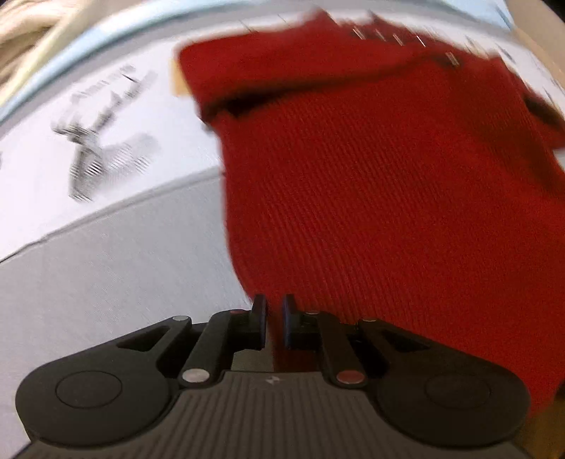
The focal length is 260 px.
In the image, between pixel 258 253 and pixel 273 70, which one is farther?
pixel 273 70

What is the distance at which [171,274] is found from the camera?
0.653ft

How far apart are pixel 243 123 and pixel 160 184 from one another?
0.313 ft

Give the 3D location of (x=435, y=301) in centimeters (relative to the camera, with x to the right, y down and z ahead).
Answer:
(11.3, 4.5, 15.7)

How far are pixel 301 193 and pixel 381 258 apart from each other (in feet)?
0.24

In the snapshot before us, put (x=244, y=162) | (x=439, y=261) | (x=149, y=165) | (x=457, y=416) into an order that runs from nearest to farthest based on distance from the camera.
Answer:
(x=457, y=416) → (x=439, y=261) → (x=244, y=162) → (x=149, y=165)

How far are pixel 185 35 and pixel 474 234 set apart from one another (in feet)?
1.61

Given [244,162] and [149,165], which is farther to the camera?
[149,165]

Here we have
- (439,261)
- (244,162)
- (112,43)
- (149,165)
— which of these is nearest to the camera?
(439,261)

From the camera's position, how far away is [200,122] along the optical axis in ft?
0.82

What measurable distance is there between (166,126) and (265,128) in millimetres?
124

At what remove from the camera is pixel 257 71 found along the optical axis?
8.67 inches

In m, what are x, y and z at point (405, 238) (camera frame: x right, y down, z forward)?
(0.093, 0.001, 0.173)

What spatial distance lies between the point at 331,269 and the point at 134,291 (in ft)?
0.52

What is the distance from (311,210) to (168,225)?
0.12m

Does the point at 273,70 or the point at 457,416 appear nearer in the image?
the point at 457,416

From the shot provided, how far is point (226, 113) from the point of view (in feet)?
0.72

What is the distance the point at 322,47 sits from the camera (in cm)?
24.4

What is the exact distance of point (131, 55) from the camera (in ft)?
1.05

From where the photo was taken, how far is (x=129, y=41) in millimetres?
346

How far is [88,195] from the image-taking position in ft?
0.74

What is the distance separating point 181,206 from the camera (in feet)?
0.72

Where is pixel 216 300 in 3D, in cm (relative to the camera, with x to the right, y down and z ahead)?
(-4.5, 4.8, 19.2)
